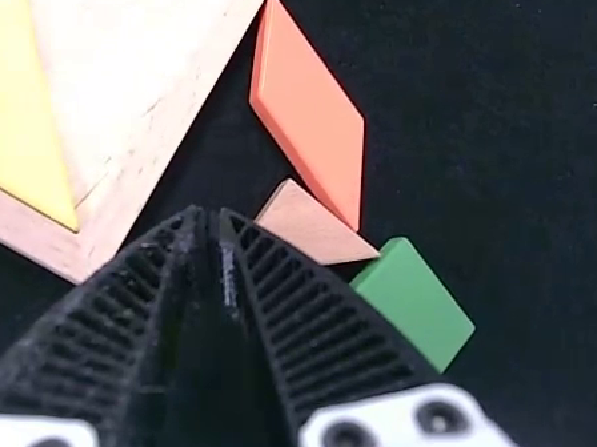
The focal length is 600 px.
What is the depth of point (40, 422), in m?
0.076
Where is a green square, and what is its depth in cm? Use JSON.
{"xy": [401, 288], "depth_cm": 16.8}
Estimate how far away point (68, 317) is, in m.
0.099
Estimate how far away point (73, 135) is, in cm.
15.9
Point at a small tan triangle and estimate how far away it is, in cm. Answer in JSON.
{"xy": [292, 214], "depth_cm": 16.4}
